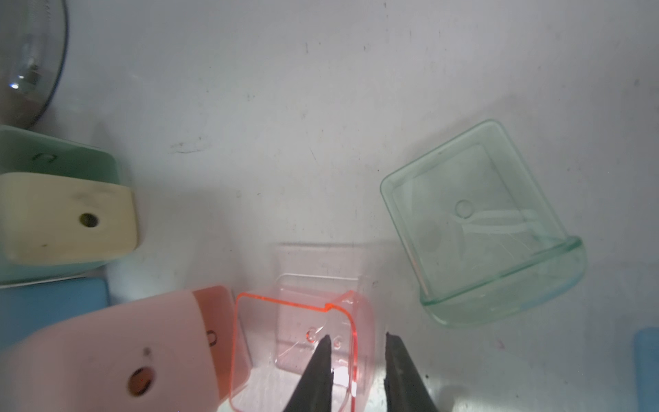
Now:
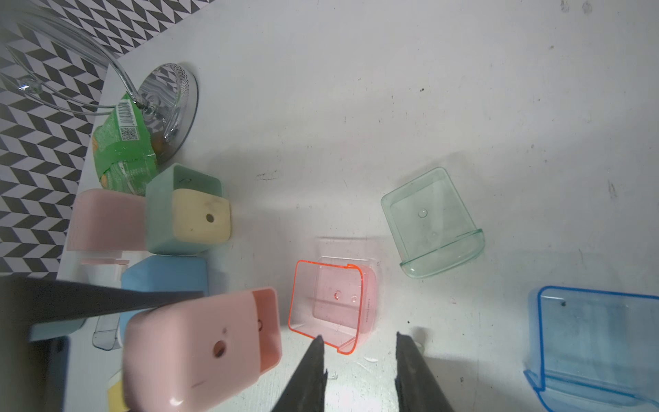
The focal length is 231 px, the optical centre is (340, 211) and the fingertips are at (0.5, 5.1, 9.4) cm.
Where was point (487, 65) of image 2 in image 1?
out of view
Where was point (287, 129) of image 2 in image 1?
[212, 69]
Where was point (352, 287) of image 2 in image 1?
[333, 325]
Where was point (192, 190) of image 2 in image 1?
[44, 175]
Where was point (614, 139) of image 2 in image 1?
out of view
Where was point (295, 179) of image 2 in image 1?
[232, 151]
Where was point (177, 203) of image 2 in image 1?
[7, 201]
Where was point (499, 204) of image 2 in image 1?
[578, 184]
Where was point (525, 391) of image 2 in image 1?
out of view
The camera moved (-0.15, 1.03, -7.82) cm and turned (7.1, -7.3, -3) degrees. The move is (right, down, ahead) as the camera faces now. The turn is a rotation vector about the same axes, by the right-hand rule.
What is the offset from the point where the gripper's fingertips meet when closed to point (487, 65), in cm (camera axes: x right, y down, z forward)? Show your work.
In image 1: out of view, so can't triangulate
Depth by eye: about 18.3 cm
Right of the camera: about 11.6 cm
Down from the camera: about -10.9 cm
From the fingertips = (right, down, depth) - fingertips = (11.6, -10.9, 18.3) - (0.5, 5.1, 9.4) = (11.1, -16.0, 8.9) cm
Is that point where the fingertips would close? no
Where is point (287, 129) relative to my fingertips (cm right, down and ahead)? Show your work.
In image 1: (212, 69)
Lens distortion: small
Corrected for the turn = (212, 69) rotated by (-7.1, 7.3, 3) degrees = (261, 107)
Disparity in x = 261 - 287 = -26 px
Pixels from centre = 261 - 340 = -79 px
Depth = (focal length * move right - pixels from centre * move ahead) / disparity = (231 * (-0.15) - (-79) * (-7.82)) / (-26) = (-34.65 - 617.78) / (-26) = -652.43 / (-26) = 25.1 cm
Right of the camera: about -5.8 cm
Down from the camera: about -8.3 cm
From the fingertips = (right, down, depth) - fingertips = (-5.8, -8.3, 25.1) - (0.5, 5.1, 9.4) = (-6.3, -13.4, 15.7) cm
Is that point where the fingertips would close? no
